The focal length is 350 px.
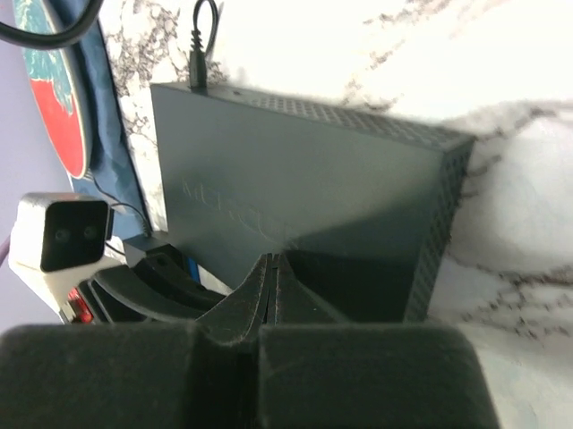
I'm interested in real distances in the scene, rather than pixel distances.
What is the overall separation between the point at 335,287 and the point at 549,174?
0.077 m

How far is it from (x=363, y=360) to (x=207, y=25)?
0.666 feet

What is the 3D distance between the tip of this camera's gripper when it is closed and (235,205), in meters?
0.034

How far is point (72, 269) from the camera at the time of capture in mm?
213

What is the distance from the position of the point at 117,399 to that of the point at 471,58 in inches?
4.58

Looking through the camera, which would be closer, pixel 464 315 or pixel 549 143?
pixel 549 143

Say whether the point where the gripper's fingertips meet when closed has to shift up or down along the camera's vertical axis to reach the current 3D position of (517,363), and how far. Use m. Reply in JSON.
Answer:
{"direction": "down", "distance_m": 0.030}

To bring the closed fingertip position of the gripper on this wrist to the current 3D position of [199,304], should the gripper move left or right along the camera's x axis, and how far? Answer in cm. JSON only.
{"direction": "left", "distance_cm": 4.6}

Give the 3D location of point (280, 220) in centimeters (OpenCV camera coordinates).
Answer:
(-0.3, 0.2, 14.4)

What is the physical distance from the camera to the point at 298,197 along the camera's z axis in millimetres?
132

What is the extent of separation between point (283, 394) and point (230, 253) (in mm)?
154

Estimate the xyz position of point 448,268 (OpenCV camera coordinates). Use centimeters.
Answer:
(5.8, 1.9, 12.6)

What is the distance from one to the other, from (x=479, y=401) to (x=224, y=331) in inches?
2.07

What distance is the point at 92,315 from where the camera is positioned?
18.5 cm

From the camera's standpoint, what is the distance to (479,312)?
0.401 feet

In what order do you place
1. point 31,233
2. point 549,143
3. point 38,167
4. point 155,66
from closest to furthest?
point 549,143 < point 31,233 < point 155,66 < point 38,167

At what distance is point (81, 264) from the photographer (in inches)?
8.52

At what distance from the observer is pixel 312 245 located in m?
0.135

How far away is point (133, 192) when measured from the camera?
340mm

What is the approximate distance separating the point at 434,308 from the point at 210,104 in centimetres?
12.5

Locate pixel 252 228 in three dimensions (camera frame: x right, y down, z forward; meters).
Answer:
(-0.016, 0.005, 0.160)

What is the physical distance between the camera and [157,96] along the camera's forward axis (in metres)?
0.181

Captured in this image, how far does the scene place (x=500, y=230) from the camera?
10.9cm

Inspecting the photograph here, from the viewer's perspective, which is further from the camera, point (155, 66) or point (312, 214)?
point (155, 66)

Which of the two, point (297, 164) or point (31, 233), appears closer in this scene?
point (297, 164)

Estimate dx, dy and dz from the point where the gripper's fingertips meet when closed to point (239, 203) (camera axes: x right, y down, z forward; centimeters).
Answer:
(-1.6, -2.6, 1.1)

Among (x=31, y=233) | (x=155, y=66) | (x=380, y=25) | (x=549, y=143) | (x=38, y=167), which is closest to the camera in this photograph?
(x=549, y=143)
